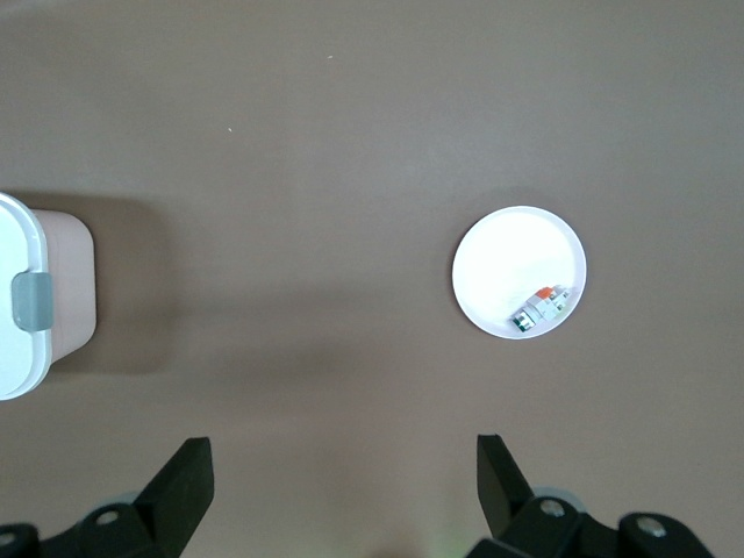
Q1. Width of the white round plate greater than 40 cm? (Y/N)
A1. N

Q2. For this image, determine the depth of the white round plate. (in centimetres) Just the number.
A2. 62.8

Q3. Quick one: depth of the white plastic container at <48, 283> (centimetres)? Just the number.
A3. 49.7

